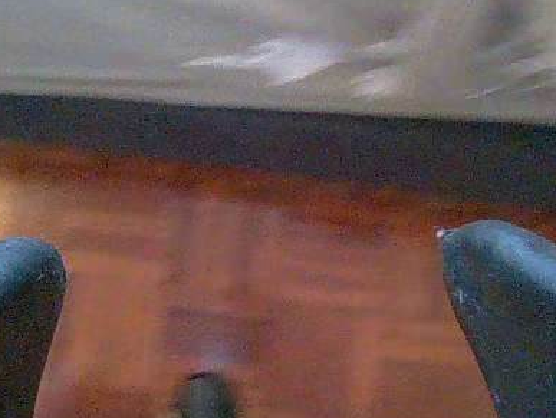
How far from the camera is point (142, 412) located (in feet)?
2.123

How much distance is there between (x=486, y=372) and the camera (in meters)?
0.091

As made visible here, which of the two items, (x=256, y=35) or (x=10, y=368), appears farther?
(x=256, y=35)

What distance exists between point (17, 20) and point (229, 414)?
0.427 metres

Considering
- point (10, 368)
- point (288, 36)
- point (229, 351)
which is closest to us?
point (10, 368)

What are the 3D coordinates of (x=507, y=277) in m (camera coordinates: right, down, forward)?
(0.032, 0.010, 0.082)

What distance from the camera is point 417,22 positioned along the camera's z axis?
25.2 cm

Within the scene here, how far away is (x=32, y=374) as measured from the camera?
0.087 metres

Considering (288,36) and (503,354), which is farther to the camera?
(288,36)

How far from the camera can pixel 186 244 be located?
2.193ft

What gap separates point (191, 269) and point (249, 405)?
16.5 cm

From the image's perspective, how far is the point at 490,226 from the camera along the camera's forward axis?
0.092 metres

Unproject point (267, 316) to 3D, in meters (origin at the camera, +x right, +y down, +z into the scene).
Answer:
(-0.012, 0.121, 0.653)

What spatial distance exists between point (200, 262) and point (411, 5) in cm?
47.0

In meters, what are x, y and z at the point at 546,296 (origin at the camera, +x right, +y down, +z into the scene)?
(0.033, 0.011, 0.073)

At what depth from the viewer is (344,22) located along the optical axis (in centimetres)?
27.4

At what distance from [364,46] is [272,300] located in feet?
1.369

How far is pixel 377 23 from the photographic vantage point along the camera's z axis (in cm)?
26.4

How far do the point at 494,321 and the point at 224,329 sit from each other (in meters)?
0.586

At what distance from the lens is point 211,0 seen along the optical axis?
0.287 m

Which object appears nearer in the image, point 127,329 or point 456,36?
point 456,36

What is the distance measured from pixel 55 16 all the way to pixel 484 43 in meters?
0.221

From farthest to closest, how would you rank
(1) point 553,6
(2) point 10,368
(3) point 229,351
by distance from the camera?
(3) point 229,351 > (1) point 553,6 > (2) point 10,368
